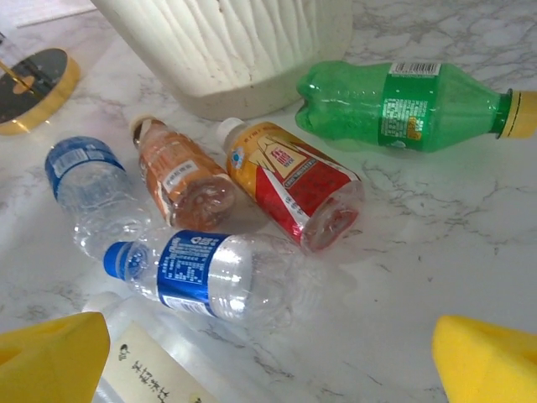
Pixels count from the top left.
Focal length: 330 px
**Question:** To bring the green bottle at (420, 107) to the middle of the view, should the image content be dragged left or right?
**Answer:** left

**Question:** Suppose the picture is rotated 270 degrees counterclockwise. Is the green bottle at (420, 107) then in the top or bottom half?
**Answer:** bottom

